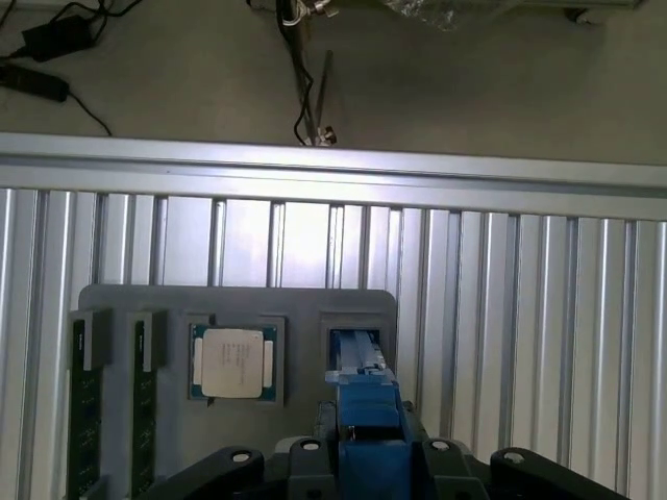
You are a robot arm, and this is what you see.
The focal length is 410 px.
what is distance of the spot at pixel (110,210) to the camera roughly 272 millimeters
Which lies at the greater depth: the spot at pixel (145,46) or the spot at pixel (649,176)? the spot at pixel (145,46)
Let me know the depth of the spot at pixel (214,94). roughly 1124 millimeters
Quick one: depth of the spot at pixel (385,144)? roughly 1122 millimeters
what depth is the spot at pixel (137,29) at roughly 1127 millimeters
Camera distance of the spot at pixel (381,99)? roughly 1130 millimeters
